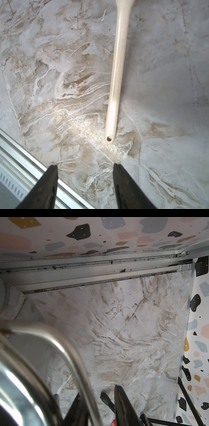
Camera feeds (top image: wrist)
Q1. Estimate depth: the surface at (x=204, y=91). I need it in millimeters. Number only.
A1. 189

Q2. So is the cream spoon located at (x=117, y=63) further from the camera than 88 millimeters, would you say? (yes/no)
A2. Yes

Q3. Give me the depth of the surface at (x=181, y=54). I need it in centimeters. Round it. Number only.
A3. 19

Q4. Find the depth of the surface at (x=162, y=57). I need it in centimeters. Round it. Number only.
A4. 19

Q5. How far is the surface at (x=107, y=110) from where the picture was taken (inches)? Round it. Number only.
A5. 8

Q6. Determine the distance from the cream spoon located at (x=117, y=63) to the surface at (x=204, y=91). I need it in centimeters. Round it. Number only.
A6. 13

